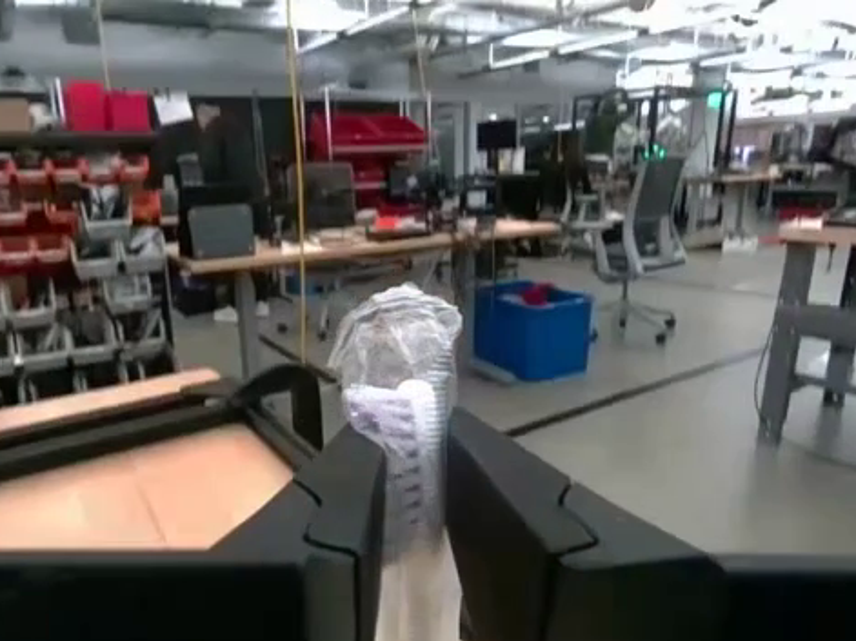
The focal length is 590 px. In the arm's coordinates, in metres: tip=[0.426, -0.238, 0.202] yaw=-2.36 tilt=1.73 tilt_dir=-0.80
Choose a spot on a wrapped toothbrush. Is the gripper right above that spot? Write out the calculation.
Wrapped toothbrush: at (393, 425)
Spot straight below the gripper: (410, 429)
Offset right in the picture ≈ -0.004 m
Offset up in the picture ≈ -0.014 m
Picture right, in the arm's axes = (cos(yaw), sin(yaw)) = (cos(-2.36), sin(-2.36)) = (-0.710, -0.704)
Picture up, in the arm's axes = (-sin(yaw), cos(yaw)) = (0.704, -0.710)
Move = offset right · picture right + offset up · picture up = -0.004 · (-0.710, -0.704) + (-0.014) · (0.704, -0.710) = (-0.007, 0.013) m
Goal = tip + move = (0.426, -0.238) + (-0.007, 0.013) = (0.419, -0.225) m
Length of the move = √((-0.007)² + 0.013²) = 0.015 m
Lined up (within 0.02 m)? 0.015 < 0.02, so yes
